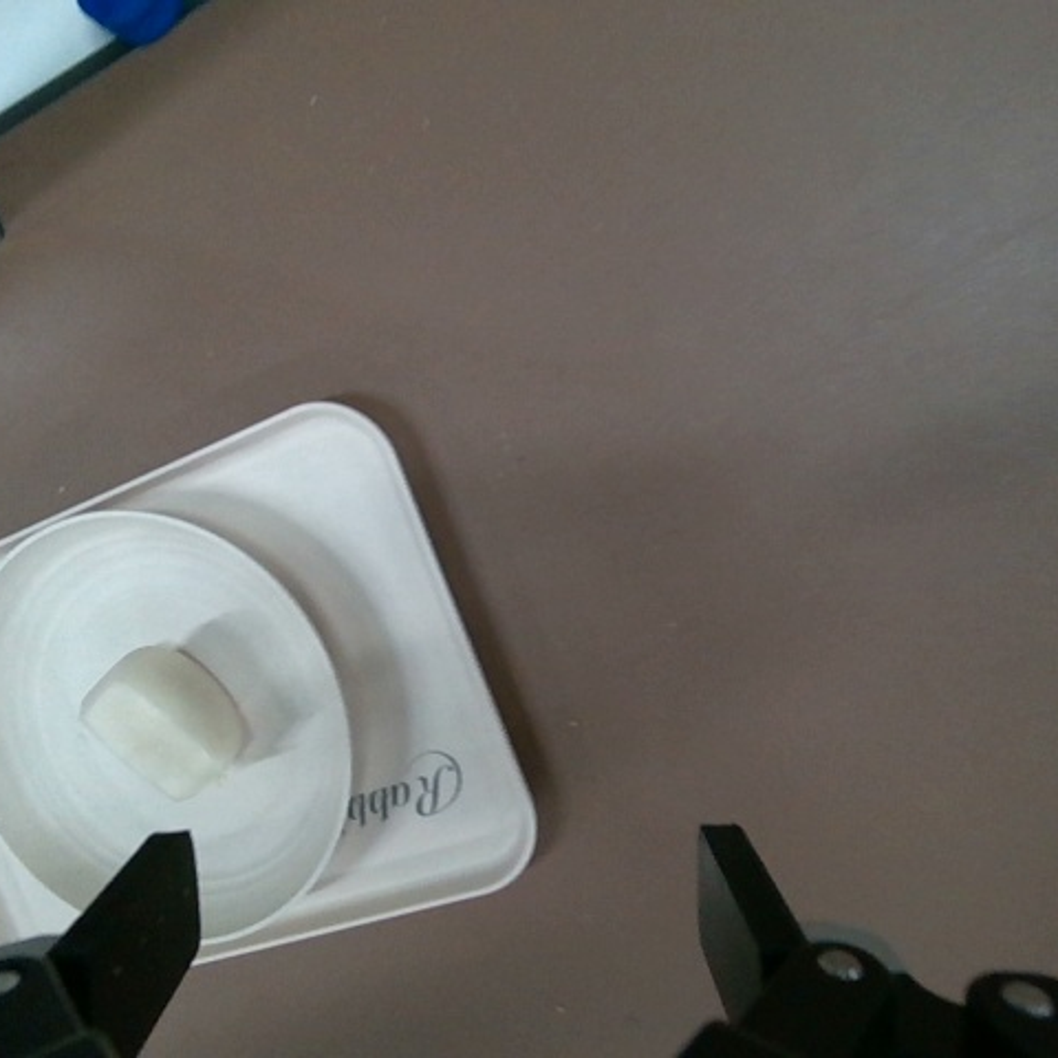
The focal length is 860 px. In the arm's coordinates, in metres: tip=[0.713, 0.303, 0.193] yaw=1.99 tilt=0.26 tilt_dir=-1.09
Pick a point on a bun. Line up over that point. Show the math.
Bun: at (166, 719)
Spot straight below the gripper: (595, 619)
Gap right in the picture ≈ -0.168 m
Gap up in the picture ≈ -0.040 m
Picture right, in the arm's axes = (cos(yaw), sin(yaw)) = (cos(1.99), sin(1.99)) = (-0.407, 0.913)
Picture up, in the arm's axes = (-sin(yaw), cos(yaw)) = (-0.913, -0.407)
Move = gap right × picture right + gap up × picture up = -0.168 × (-0.407, 0.913) + (-0.040) × (-0.913, -0.407) = (0.105, -0.137) m
Target = tip + move = (0.713, 0.303) + (0.105, -0.137) = (0.818, 0.166) m
Length of the move = √(0.105² + (-0.137)²) = 0.173 m
Lined up before moving (within 0.02 m)? 0.173 ≥ 0.02, so no
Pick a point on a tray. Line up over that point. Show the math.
Tray: at (435, 660)
Spot straight below the gripper: (595, 619)
Gap right in the picture ≈ -0.067 m
Gap up in the picture ≈ -0.020 m
Picture right, in the arm's axes = (cos(yaw), sin(yaw)) = (cos(1.99), sin(1.99)) = (-0.407, 0.913)
Picture up, in the arm's axes = (-sin(yaw), cos(yaw)) = (-0.913, -0.407)
Move = gap right × picture right + gap up × picture up = -0.067 × (-0.407, 0.913) + (-0.020) × (-0.913, -0.407) = (0.046, -0.053) m
Target = tip + move = (0.713, 0.303) + (0.046, -0.053) = (0.759, 0.250) m
Length of the move = √(0.046² + (-0.053)²) = 0.070 m
Lined up before moving (within 0.02 m)? 0.070 ≥ 0.02, so no
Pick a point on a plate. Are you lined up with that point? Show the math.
Plate: at (25, 629)
Spot straight below the gripper: (595, 619)
Gap right in the picture ≈ -0.262 m
Gap up in the picture ≈ -0.013 m
Picture right, in the arm's axes = (cos(yaw), sin(yaw)) = (cos(1.99), sin(1.99)) = (-0.407, 0.913)
Picture up, in the arm's axes = (-sin(yaw), cos(yaw)) = (-0.913, -0.407)
Move = gap right × picture right + gap up × picture up = -0.262 × (-0.407, 0.913) + (-0.013) × (-0.913, -0.407) = (0.119, -0.234) m
Target = tip + move = (0.713, 0.303) + (0.119, -0.234) = (0.832, 0.069) m
Length of the move = √(0.119² + (-0.234)²) = 0.263 m
Lined up (within 0.02 m)? 0.263 ≥ 0.02, so no
